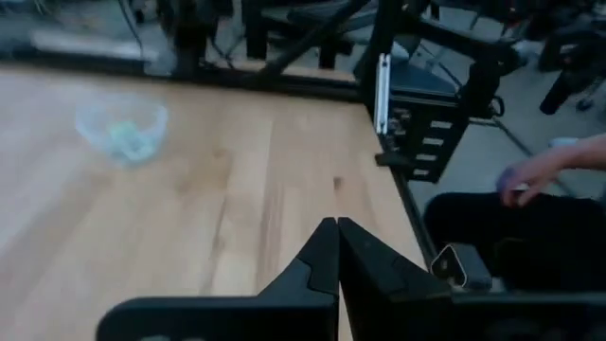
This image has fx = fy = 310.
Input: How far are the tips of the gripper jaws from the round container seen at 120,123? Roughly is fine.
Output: 16 in away.
